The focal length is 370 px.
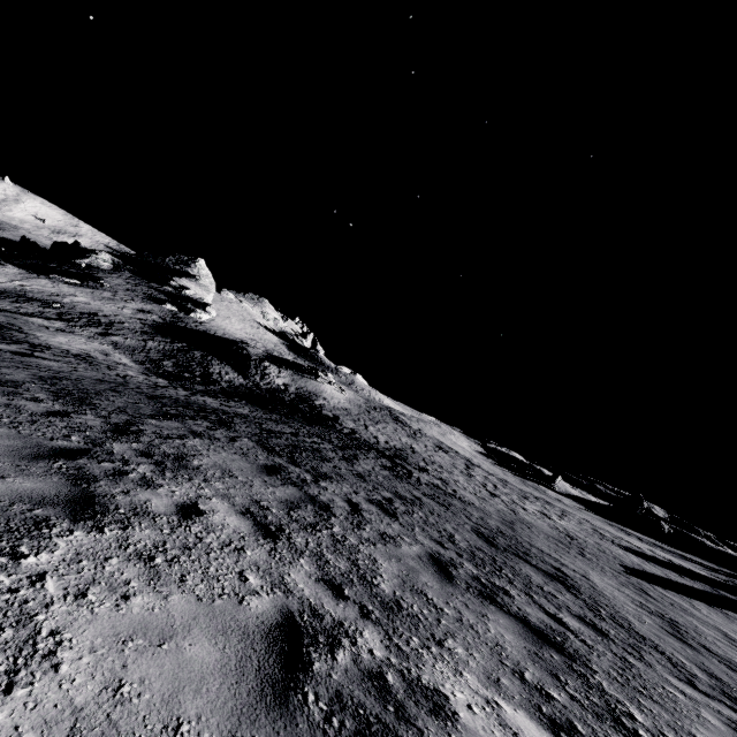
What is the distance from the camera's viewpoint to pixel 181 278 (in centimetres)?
7038

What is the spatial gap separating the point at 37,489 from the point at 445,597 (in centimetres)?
497

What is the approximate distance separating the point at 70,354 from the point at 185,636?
19.1 metres

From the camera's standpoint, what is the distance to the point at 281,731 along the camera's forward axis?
80.7 inches

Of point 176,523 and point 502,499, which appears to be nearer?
point 176,523

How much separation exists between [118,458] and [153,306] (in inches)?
2067

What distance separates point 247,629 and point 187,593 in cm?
56

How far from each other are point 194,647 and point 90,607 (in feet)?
2.31

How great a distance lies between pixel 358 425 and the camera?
1228 inches

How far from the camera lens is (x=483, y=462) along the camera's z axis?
47312 mm

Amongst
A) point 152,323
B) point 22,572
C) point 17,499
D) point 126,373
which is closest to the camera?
point 22,572

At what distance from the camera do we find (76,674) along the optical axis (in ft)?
6.15

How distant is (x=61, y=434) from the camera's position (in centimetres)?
564

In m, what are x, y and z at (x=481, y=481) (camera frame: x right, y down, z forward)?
(7.62, 7.62, 24.77)

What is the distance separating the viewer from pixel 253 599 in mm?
3232

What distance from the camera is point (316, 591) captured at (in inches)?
153

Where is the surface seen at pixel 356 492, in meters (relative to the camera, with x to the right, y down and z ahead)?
(-0.30, 3.10, 9.24)

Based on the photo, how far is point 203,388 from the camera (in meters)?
24.6

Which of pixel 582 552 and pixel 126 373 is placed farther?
pixel 126 373

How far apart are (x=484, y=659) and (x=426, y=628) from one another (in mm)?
638

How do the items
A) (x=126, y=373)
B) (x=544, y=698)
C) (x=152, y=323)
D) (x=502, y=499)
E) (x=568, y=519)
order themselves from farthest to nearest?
(x=152, y=323), (x=568, y=519), (x=502, y=499), (x=126, y=373), (x=544, y=698)

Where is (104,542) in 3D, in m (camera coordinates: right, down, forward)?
(-2.23, 1.47, 3.11)

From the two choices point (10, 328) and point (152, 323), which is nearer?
point (10, 328)
